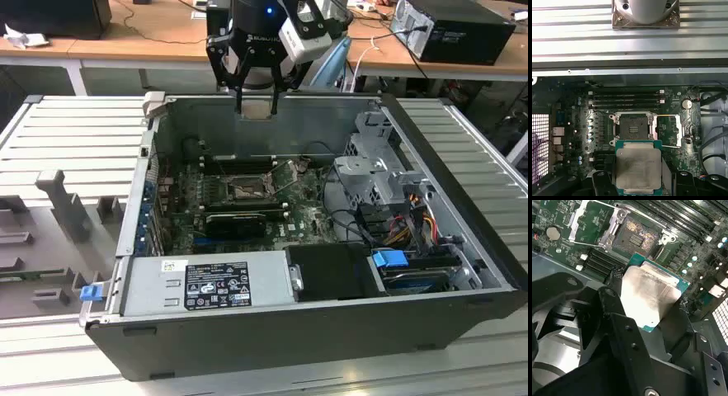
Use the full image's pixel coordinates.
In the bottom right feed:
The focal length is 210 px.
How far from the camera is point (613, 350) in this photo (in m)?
0.078

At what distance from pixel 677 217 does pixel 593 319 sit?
24.5 cm

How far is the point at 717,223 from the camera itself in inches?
11.17

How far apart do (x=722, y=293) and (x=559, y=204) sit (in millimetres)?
278

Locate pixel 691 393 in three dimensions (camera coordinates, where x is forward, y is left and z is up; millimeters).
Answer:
(78, -23, -37)

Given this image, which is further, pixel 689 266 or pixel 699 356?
pixel 689 266

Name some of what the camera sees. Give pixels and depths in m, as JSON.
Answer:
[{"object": "cpu cover", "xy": [591, 218], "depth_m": 0.303}]

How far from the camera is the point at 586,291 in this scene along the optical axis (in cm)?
11.0

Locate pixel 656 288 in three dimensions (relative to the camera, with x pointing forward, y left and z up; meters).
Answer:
(0.143, -0.018, 0.006)

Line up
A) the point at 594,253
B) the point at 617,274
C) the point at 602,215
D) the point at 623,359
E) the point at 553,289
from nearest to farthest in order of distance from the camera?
1. the point at 623,359
2. the point at 553,289
3. the point at 617,274
4. the point at 602,215
5. the point at 594,253

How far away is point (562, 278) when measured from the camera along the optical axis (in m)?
0.101

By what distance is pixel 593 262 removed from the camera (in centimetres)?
33.7

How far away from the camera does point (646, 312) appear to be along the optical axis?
0.146 m

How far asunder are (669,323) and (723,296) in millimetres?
229

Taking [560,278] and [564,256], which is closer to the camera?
[560,278]

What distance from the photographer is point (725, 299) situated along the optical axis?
1.071 feet

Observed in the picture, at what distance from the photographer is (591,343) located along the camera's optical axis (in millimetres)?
98

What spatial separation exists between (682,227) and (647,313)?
204 millimetres
